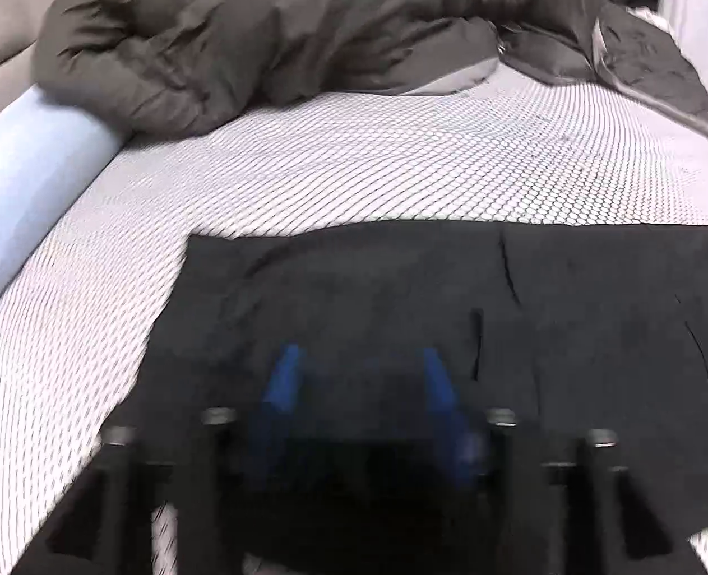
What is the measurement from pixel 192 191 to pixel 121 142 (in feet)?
0.79

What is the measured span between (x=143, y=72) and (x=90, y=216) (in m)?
0.24

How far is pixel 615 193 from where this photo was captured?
30.6 cm

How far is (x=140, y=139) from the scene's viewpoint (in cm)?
46.9

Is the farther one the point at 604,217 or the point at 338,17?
the point at 338,17

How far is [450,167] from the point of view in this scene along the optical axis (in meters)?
0.35

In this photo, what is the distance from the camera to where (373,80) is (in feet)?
1.56

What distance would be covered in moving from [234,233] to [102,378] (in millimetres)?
170

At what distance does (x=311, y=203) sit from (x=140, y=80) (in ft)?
1.20

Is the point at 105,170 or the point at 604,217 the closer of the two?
the point at 604,217

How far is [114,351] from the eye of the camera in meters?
0.22

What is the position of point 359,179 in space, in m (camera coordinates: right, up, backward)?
(0.005, 0.109, -0.340)

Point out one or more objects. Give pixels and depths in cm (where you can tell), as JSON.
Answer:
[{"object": "pale blue pillow", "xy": [5, 211]}, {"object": "rumpled grey duvet", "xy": [285, 21], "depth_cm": 38.5}]

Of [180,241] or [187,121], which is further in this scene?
[187,121]

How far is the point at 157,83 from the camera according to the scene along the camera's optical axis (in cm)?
39.6

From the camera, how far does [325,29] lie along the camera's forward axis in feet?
1.31

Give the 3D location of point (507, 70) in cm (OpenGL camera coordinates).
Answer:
(31.3, 43.9, -55.7)

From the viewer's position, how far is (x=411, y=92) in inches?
19.21
